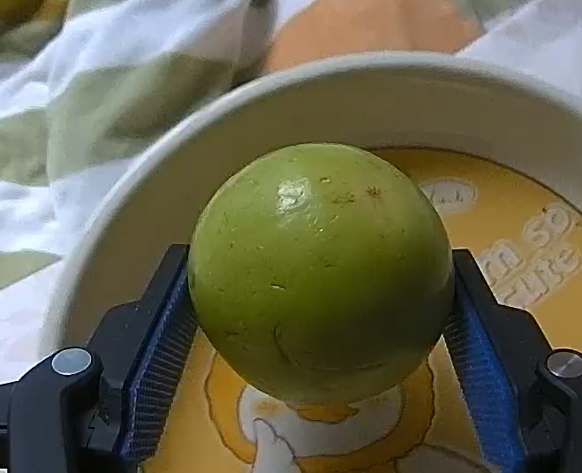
<question>How far is the spot at pixel (501, 436) from me, looking through this camera?
Options: 11.0 centimetres | 4.7 centimetres | 3.1 centimetres | 7.2 centimetres</question>
<answer>7.2 centimetres</answer>
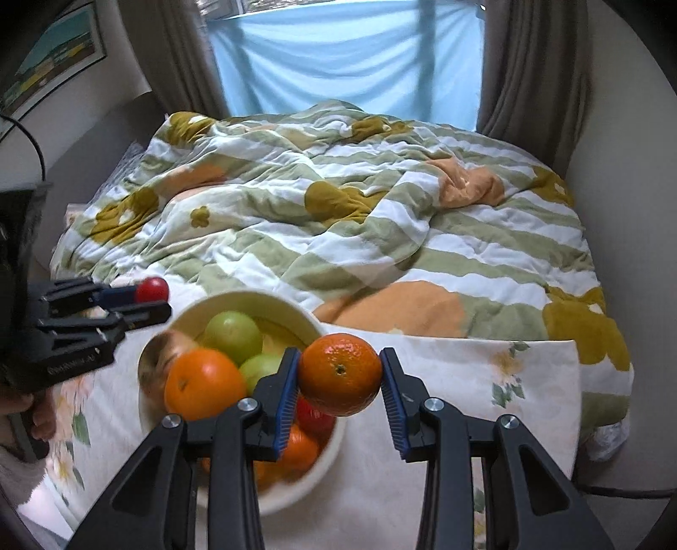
<question>How far is the spot at pixel (299, 262) from me, looking through this camera?
Options: 46.5 centimetres | 82.8 centimetres</question>
<answer>46.5 centimetres</answer>
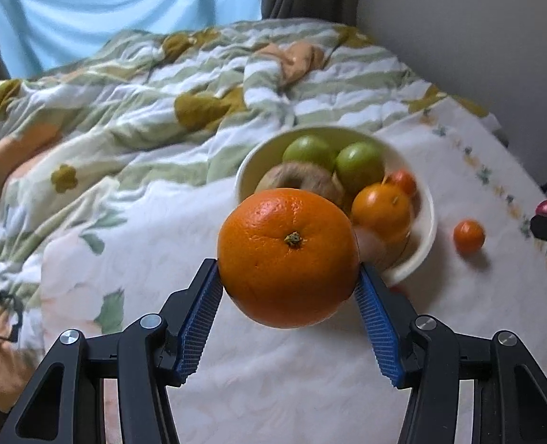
<question>How far is the spot at pixel (227, 374) from me, looking through this camera?
Options: 10.1 centimetres | 14.6 centimetres | 21.2 centimetres | 30.7 centimetres</question>
<answer>21.2 centimetres</answer>
